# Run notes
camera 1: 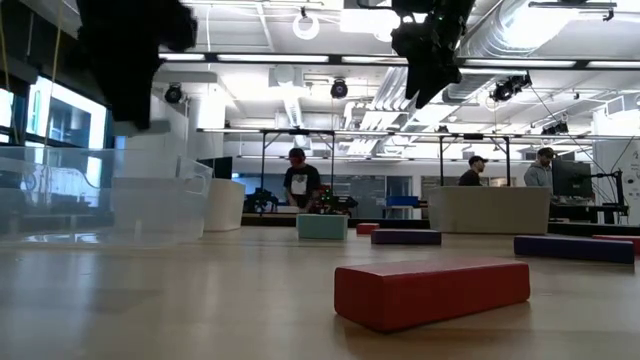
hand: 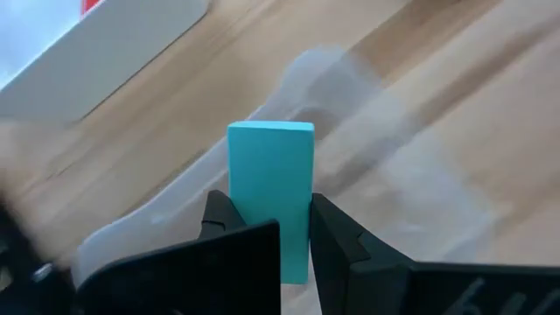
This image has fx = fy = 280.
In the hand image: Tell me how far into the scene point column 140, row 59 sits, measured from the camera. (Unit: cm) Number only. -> 23
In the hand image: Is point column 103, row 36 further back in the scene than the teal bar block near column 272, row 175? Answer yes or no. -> yes
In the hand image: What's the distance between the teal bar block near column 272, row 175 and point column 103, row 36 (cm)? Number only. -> 16
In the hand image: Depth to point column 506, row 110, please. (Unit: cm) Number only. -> 22
